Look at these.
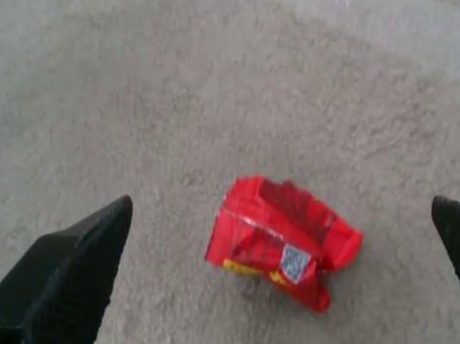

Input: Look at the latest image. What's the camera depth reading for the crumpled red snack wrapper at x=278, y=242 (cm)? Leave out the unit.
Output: 17.1
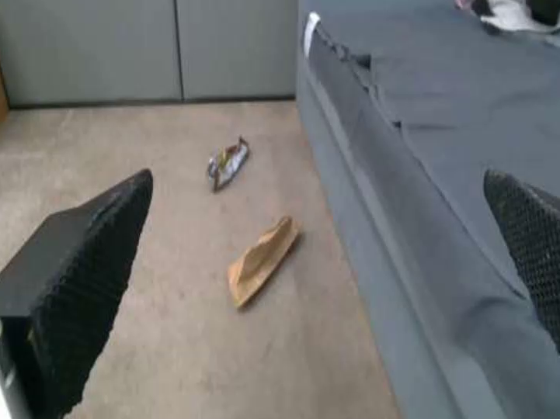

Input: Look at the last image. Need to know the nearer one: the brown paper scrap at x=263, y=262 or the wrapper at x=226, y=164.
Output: brown paper scrap
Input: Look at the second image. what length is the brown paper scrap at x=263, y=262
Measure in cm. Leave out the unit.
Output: 20.3
